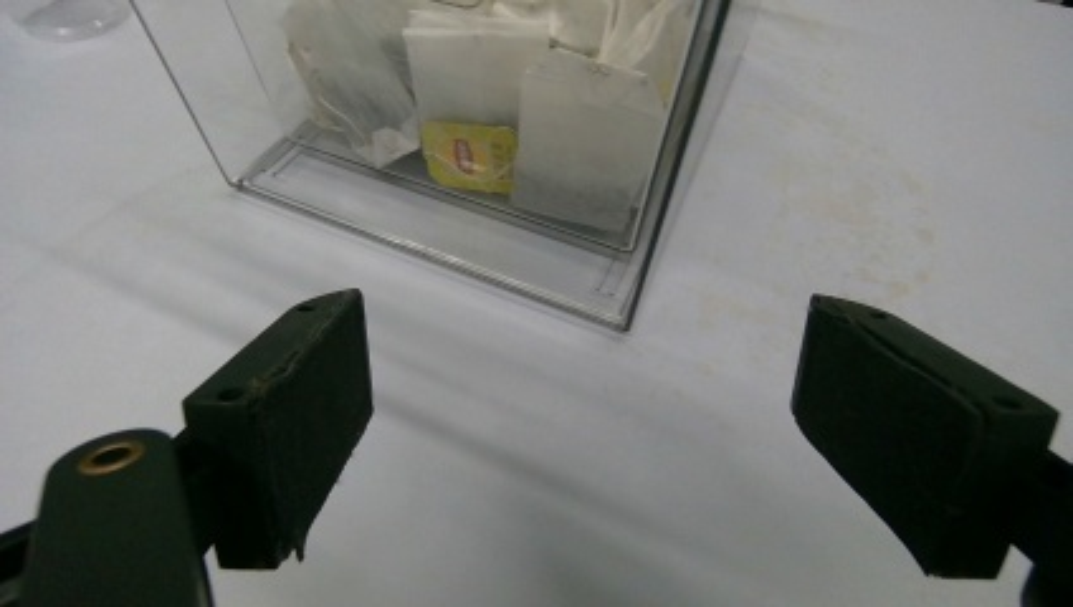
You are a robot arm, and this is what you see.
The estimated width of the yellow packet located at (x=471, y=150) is 30 millimetres.
